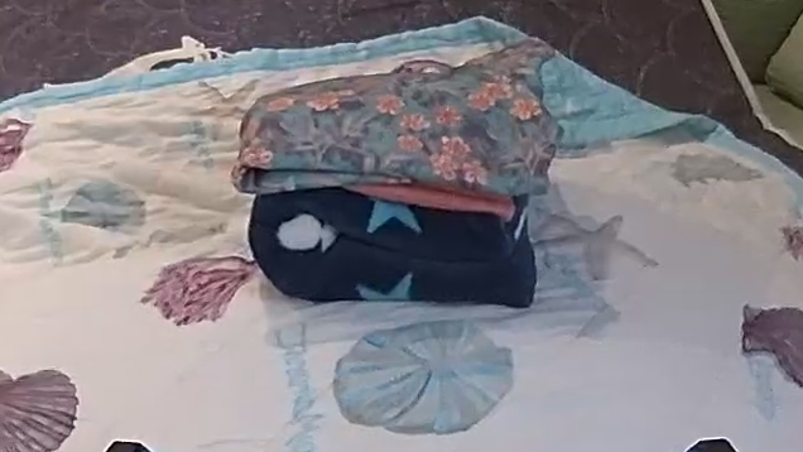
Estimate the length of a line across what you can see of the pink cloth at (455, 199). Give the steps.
True span ≈ 10.6 cm
Endpoints: (354, 185), (512, 208)
Span in the image = √((512 − 354)² + (208 − 185)²) = 160 px
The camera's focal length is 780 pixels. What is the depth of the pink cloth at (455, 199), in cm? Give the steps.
Depth = focal length × true span / span in the image = 780 × 10.6 / 160 = 51.7 cm
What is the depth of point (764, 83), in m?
1.22
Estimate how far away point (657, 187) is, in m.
0.76
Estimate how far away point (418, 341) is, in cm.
49.4
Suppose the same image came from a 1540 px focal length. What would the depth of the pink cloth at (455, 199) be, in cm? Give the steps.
Depth = focal length × true span / span in the image = 1540 × 10.6 / 160 = 102.0 cm
